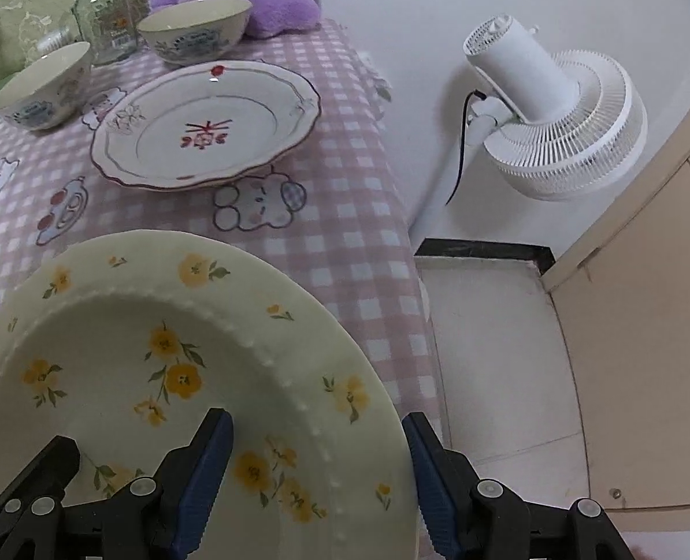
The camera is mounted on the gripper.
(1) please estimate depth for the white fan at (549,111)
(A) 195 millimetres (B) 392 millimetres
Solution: B
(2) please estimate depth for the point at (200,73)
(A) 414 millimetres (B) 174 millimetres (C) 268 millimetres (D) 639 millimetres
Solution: C
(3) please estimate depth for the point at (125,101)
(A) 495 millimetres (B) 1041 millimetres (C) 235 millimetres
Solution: C
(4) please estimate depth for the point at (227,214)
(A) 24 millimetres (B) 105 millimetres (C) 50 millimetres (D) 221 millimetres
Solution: D
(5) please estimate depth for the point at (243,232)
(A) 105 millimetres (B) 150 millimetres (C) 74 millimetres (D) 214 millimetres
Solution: D
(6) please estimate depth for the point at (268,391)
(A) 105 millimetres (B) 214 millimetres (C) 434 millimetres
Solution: A
